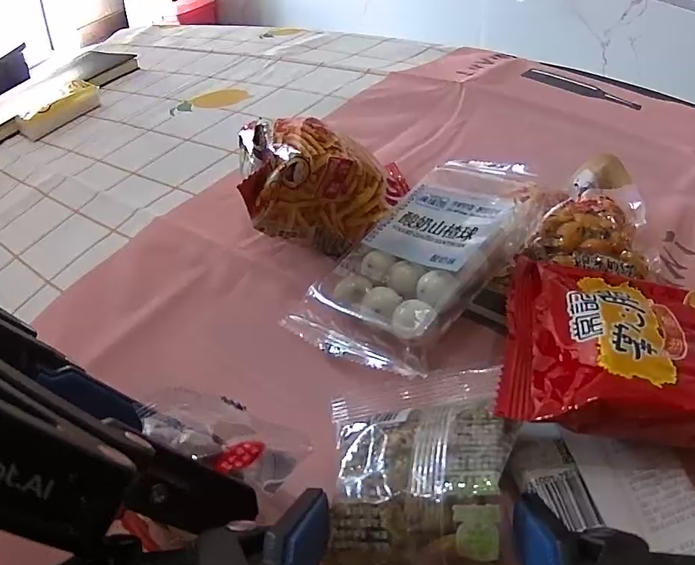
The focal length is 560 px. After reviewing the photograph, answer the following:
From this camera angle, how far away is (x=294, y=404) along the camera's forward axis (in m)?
0.20

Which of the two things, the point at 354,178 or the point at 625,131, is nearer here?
the point at 354,178

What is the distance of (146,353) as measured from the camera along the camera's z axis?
0.740 ft

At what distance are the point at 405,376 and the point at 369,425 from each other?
0.05 metres

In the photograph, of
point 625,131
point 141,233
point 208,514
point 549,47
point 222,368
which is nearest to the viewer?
point 208,514

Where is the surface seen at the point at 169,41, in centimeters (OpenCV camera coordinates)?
(-21.7, -29.3, 61.4)

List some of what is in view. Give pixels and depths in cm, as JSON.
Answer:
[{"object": "peanut bag", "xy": [591, 225], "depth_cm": 23.1}, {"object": "printed paper leaflet", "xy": [651, 489], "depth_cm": 14.8}]

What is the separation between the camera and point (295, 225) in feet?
0.80

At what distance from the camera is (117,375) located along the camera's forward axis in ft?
0.71

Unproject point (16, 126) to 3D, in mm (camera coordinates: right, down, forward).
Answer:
(-318, -159, 461)

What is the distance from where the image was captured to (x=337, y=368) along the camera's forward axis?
21.0 cm

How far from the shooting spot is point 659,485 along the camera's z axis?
0.488 ft

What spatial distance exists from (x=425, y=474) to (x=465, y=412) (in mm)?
23

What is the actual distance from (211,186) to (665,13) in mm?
1443

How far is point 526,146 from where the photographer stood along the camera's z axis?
0.33 m

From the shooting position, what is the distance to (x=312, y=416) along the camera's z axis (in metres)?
0.19

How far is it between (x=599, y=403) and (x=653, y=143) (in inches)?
10.46

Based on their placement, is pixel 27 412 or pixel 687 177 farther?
pixel 687 177
